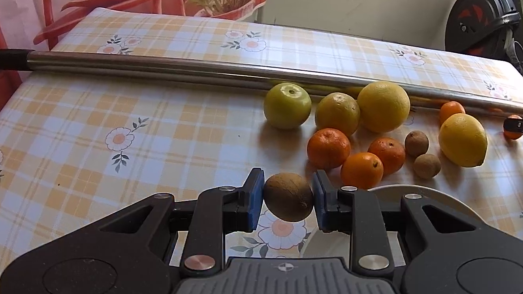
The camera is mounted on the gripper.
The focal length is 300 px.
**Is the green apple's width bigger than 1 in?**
yep

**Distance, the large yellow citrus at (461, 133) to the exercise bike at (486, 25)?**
approx 41.9 in

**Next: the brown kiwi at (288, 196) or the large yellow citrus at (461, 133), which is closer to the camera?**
The brown kiwi is in front.

